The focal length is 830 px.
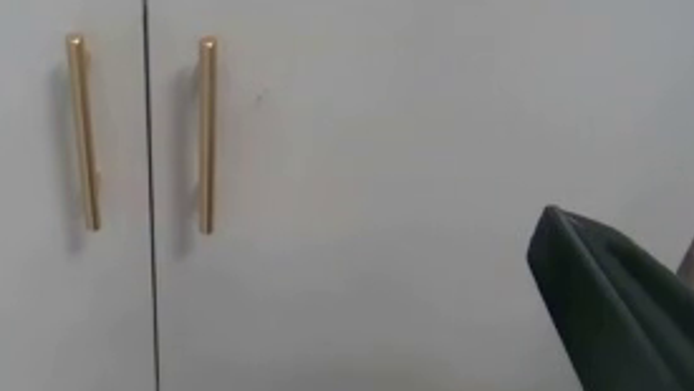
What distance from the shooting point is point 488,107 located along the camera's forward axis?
58.9 centimetres

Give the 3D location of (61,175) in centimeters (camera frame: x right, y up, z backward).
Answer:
(-20.4, 1.6, -56.8)

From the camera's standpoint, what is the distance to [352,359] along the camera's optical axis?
0.731 m

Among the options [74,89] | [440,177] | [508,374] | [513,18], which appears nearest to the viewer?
[74,89]

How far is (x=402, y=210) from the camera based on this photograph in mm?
635

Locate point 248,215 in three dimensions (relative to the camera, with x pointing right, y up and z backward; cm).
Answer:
(-7.5, -1.5, -61.7)

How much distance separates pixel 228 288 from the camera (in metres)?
0.661

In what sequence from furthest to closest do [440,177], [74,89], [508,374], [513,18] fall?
1. [508,374]
2. [440,177]
3. [513,18]
4. [74,89]

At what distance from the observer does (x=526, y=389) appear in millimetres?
779

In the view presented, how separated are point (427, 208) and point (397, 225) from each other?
0.085ft

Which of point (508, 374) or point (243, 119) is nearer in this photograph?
point (243, 119)

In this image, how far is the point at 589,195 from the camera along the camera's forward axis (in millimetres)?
648

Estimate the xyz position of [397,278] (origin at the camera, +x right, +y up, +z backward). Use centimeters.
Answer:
(3.8, -6.8, -67.7)

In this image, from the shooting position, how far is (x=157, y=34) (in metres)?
0.519

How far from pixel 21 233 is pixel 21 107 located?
112mm

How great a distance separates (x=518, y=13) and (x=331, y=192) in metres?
0.170

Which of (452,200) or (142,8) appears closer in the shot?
(142,8)

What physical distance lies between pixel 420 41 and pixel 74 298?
33.3cm

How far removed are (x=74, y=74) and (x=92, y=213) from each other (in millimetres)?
108

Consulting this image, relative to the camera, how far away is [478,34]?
1.816 feet

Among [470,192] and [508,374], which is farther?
[508,374]

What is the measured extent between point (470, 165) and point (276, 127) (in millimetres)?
143

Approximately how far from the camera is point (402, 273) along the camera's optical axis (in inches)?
26.51
